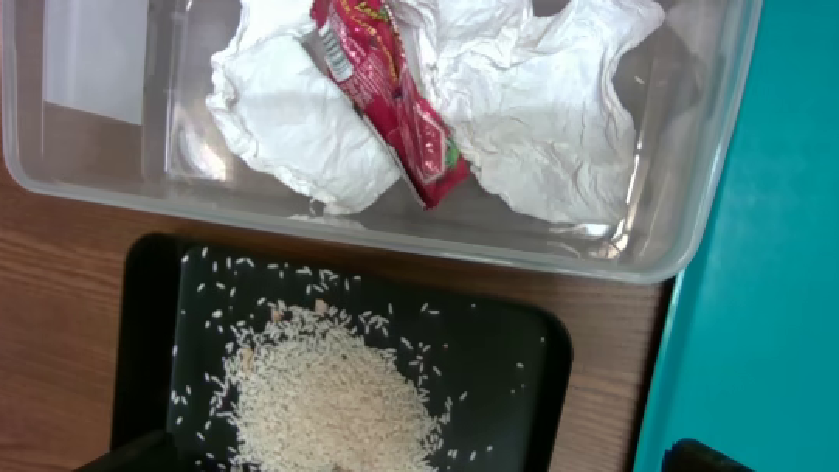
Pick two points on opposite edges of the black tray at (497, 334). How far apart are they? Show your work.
Real size: about 27.5 cm
Edge pixels: (118, 377), (547, 461)
Size in the image = sqrt((547 - 118)^2 + (461 - 377)^2) = 437 px
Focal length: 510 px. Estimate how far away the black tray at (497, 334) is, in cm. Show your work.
Depth = focal length * real size / size in the image = 510 * 27.5 / 437 = 32.1 cm
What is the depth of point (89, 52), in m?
0.27
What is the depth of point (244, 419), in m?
0.34
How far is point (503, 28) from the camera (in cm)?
26.3
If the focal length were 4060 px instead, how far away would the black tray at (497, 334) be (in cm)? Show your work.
Depth = focal length * real size / size in the image = 4060 * 27.5 / 437 = 255.5 cm
